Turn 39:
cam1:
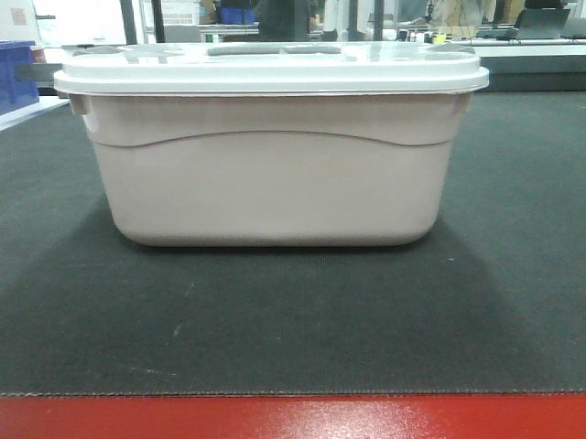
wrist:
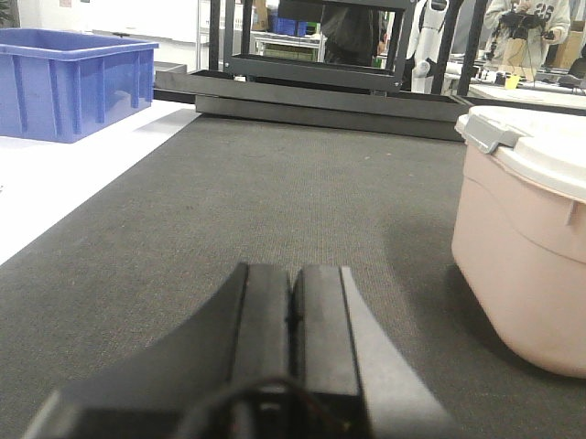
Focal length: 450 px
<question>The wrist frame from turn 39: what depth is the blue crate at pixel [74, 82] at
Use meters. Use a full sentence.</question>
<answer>The blue crate at pixel [74, 82] lies at roughly 0.812 m from the camera.</answer>
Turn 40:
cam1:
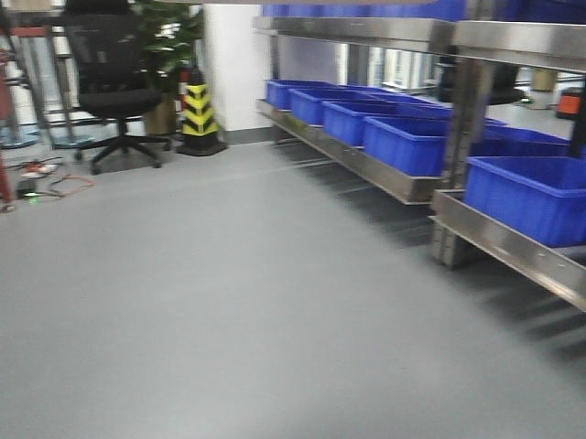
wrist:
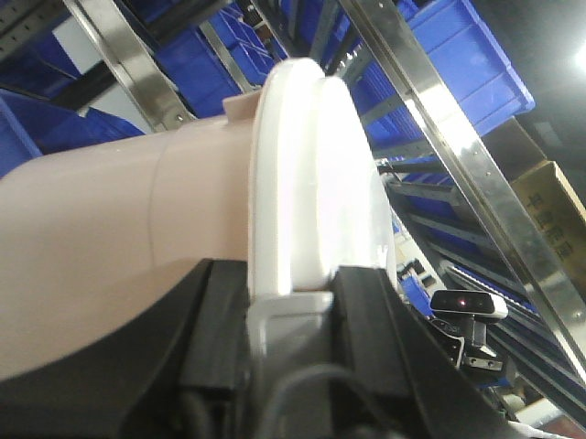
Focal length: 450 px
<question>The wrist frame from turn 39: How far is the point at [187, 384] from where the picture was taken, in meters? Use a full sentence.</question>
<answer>The distance between the lens and the point at [187, 384] is 0.065 m.</answer>
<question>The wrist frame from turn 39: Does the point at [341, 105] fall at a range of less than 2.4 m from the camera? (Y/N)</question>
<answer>Y</answer>
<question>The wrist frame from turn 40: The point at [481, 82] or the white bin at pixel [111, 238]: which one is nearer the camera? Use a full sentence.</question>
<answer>From the camera's viewpoint, the closer of the point at [481, 82] and the white bin at pixel [111, 238] is the white bin at pixel [111, 238].</answer>
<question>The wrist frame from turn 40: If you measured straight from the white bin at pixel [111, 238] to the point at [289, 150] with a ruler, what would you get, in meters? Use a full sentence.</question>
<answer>The segment joining the white bin at pixel [111, 238] and the point at [289, 150] has a length of 0.071 m.</answer>
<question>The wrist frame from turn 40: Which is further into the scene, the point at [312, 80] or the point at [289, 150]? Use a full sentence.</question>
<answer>For the point at [312, 80] versus the point at [289, 150], the deeper object is the point at [312, 80].</answer>
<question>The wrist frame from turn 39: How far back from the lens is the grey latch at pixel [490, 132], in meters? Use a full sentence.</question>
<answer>The camera sees the grey latch at pixel [490, 132] at a depth of 0.332 m.</answer>
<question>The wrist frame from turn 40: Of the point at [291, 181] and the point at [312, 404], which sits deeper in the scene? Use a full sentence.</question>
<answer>Ranking the point at [291, 181] and the point at [312, 404] by depth, the farther comes out as the point at [291, 181].</answer>
